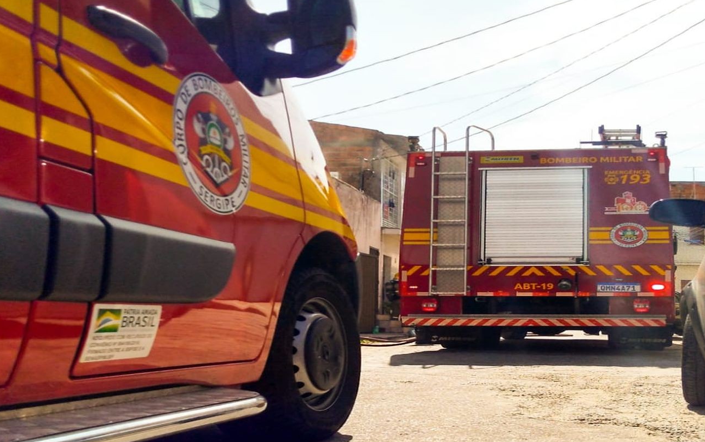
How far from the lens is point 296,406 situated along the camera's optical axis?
3.70 m

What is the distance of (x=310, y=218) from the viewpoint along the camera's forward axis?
3809 mm

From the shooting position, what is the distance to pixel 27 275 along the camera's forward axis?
1.99 m

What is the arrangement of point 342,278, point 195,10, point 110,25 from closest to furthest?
point 110,25 → point 195,10 → point 342,278

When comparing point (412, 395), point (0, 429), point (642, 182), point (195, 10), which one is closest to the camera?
point (0, 429)

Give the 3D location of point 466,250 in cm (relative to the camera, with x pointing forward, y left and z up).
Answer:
(1112, -140, -36)

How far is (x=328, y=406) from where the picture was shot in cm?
398

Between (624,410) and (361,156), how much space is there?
25507 mm

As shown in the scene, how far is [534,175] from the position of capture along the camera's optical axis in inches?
446

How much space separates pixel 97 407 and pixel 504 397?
388cm

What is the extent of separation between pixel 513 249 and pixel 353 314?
7.10 metres

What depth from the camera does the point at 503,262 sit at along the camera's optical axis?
11.1 m

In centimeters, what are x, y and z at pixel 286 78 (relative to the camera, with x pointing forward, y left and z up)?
(346, 25, 54)

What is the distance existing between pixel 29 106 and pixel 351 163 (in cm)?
2846

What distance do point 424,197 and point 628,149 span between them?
2.52 metres

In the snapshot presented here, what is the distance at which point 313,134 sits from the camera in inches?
175

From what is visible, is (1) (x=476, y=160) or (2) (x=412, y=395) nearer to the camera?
(2) (x=412, y=395)

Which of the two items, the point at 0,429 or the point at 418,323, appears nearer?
the point at 0,429

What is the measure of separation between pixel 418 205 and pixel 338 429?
7345 mm

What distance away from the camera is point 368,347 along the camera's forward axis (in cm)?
1325

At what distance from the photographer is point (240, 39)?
333 cm

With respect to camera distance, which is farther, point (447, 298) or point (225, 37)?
point (447, 298)

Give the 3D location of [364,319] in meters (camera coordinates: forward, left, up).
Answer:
(18.54, -0.23, -2.02)
